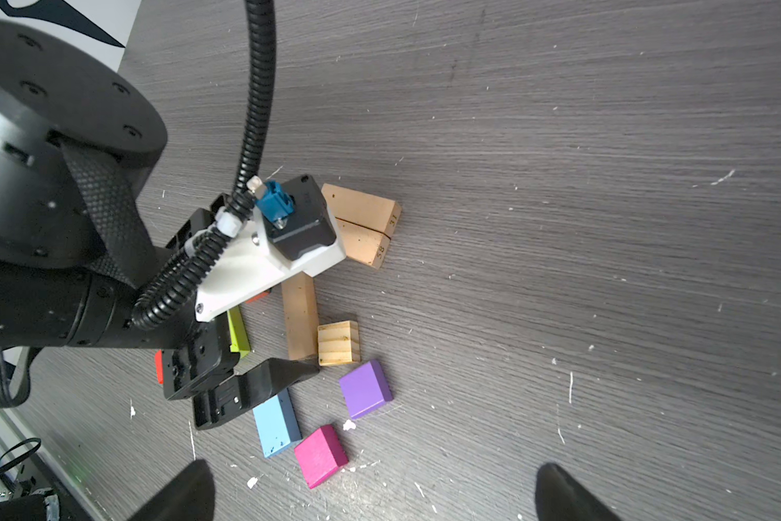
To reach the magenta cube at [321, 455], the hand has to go left.
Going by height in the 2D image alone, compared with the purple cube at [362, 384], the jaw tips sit lower.
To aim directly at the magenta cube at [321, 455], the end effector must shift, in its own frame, down.
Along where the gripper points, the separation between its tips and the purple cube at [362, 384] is 12.7 centimetres.
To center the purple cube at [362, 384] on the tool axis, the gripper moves 0.7 centimetres to the left and 8.6 centimetres down.
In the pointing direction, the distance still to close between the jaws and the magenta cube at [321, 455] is 10.9 centimetres.
